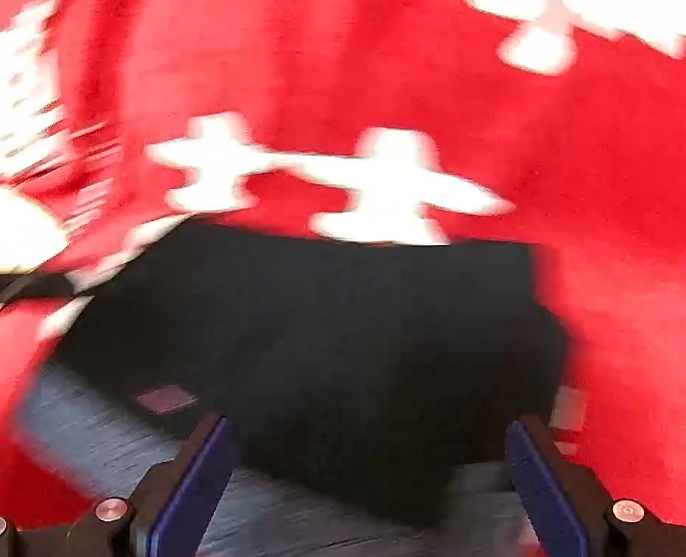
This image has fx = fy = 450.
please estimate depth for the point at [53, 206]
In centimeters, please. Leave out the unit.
56

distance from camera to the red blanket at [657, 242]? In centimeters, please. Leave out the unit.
29

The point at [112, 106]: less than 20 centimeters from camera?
no

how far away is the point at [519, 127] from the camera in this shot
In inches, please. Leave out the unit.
12

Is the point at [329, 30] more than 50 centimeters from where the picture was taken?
no

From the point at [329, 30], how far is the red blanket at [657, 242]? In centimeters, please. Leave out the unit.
31

